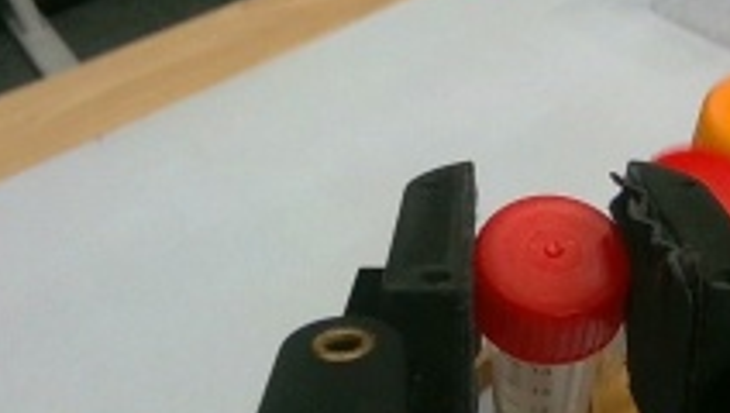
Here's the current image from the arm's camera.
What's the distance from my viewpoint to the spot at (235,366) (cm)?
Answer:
~25.2 cm
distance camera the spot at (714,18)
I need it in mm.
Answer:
~361 mm
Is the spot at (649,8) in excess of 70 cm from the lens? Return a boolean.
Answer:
false
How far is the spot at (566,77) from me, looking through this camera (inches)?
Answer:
~13.6 in
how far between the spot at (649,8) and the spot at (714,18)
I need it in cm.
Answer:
~3.5 cm
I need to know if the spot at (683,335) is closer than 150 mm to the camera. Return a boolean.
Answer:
true
